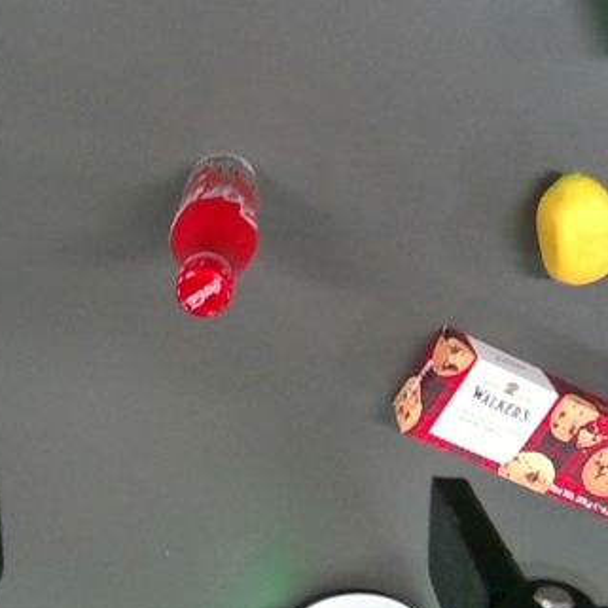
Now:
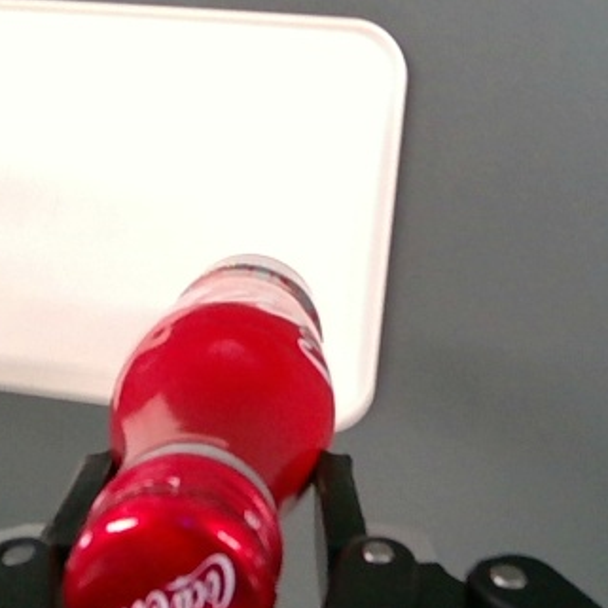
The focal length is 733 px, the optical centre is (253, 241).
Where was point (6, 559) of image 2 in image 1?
on the gripper
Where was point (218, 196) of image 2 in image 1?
out of view
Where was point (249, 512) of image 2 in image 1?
on the gripper
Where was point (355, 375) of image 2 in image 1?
out of view
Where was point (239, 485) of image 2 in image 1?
on the gripper
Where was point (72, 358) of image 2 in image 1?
out of view
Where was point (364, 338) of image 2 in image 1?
out of view
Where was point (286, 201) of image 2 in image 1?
out of view
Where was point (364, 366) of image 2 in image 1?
out of view
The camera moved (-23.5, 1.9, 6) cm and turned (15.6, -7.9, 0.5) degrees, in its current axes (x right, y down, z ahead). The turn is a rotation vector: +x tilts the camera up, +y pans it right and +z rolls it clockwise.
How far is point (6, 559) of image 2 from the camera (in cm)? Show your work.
In image 1: it moves with the camera, so can't triangulate
Depth ≈ 10.7 cm
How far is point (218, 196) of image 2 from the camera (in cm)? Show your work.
In image 1: out of view, so can't triangulate
Depth ≈ 49.1 cm
